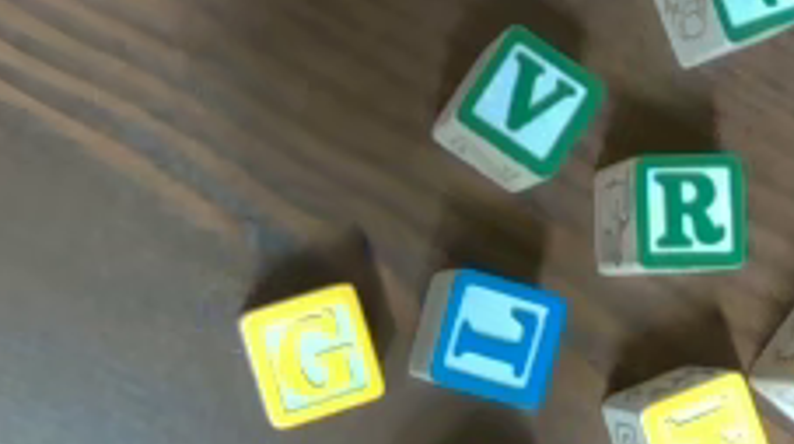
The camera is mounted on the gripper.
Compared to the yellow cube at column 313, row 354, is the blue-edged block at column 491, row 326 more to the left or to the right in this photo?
Right
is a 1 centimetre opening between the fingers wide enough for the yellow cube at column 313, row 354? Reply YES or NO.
NO
